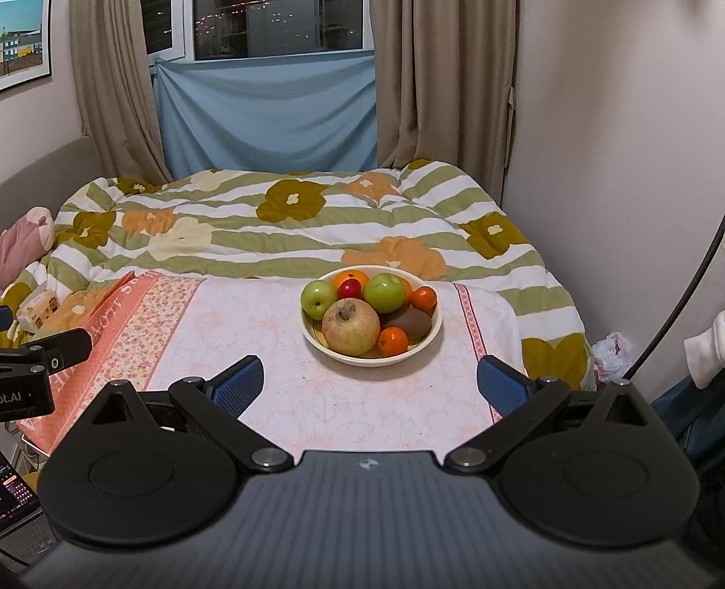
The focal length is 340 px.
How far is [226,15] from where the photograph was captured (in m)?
1.164

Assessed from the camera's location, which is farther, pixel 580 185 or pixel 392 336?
pixel 580 185

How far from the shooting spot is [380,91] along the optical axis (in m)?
1.275

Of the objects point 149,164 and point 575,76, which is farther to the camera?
point 149,164

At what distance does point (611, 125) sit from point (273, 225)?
1114mm

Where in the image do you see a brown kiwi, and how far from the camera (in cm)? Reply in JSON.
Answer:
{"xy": [411, 321], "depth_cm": 44.0}

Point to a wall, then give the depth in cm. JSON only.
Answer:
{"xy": [612, 159], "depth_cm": 75.7}

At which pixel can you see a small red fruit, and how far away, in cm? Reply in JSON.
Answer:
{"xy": [350, 288], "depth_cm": 45.1}

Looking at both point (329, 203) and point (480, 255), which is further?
point (329, 203)

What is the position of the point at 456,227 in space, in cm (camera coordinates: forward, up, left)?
(106.2, 17.4, -29.0)

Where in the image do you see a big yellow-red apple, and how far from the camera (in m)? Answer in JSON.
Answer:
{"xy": [350, 327], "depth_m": 0.396}

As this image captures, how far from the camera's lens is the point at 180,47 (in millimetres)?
1198

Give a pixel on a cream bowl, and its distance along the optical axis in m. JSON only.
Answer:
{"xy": [317, 345], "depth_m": 0.408}

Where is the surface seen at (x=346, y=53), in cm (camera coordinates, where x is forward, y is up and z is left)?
(131.3, 105.7, 9.8)

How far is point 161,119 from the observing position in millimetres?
1394

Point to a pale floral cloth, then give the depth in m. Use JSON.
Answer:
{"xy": [281, 399], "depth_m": 0.383}

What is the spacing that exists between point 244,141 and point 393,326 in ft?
4.923

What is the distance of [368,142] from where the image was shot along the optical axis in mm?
1599

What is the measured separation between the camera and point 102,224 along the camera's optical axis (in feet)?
3.197

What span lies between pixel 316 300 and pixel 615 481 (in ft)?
1.376

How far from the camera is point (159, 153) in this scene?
1.405 m

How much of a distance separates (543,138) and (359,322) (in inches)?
46.27

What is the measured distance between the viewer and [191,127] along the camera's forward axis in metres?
1.456
